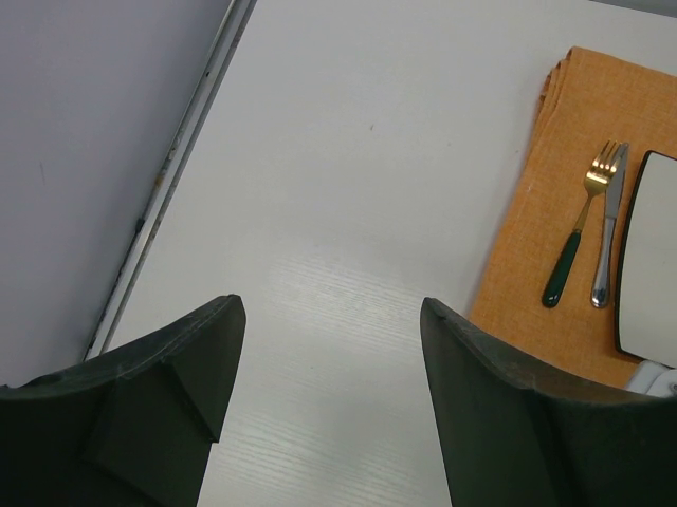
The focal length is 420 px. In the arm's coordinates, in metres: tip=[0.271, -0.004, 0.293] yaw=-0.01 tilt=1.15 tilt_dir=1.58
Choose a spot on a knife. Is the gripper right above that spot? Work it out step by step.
Knife: pixel (600, 295)
Spot straight below the gripper: (353, 343)
Error right in the picture ≈ 0.247 m
Error up in the picture ≈ 0.045 m
Picture right, in the arm's axes = (cos(yaw), sin(yaw)) = (cos(-0.01), sin(-0.01)) = (1.000, -0.010)
Picture up, in the arm's axes = (-sin(yaw), cos(yaw)) = (0.010, 1.000)
Move = error right × picture right + error up × picture up = 0.247 × (1.000, -0.010) + 0.045 × (0.010, 1.000) = (0.247, 0.043) m
Goal = tip + move = (0.271, -0.004) + (0.247, 0.043) = (0.518, 0.039) m
Length of the move = √(0.247² + 0.043²) = 0.251 m
Lined up (within 0.02 m)? 0.251 ≥ 0.02, so no
